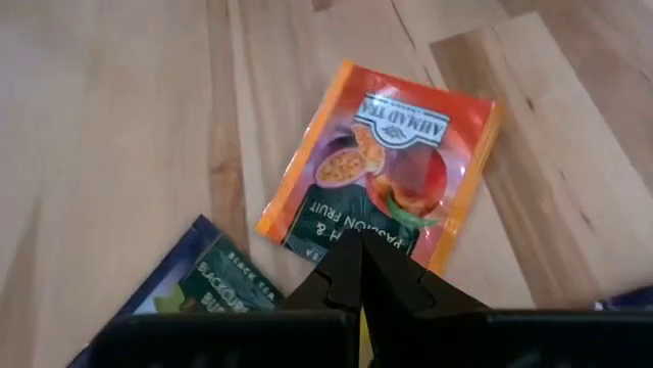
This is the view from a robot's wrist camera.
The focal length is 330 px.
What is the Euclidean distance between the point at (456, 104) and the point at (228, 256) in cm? 10.0
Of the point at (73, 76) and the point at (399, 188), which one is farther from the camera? point at (73, 76)
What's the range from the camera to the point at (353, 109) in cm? 13.0
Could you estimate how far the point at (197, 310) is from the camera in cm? 11.4
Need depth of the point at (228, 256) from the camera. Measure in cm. 11.9
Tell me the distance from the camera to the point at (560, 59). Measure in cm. 12.2
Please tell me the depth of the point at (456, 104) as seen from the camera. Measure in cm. 12.0
